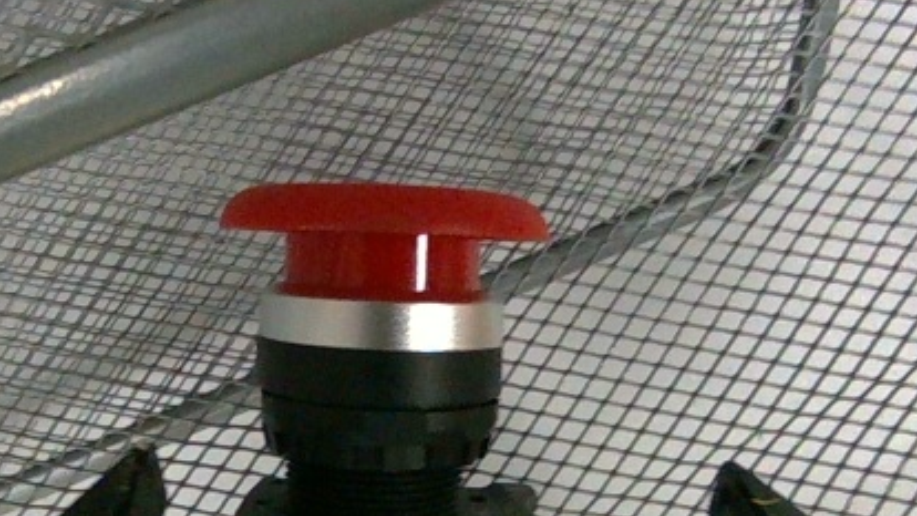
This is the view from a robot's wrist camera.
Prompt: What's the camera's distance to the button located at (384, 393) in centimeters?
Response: Somewhere near 9.7cm.

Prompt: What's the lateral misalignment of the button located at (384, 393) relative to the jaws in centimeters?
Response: Roughly 0.4cm to the left for the button located at (384, 393).

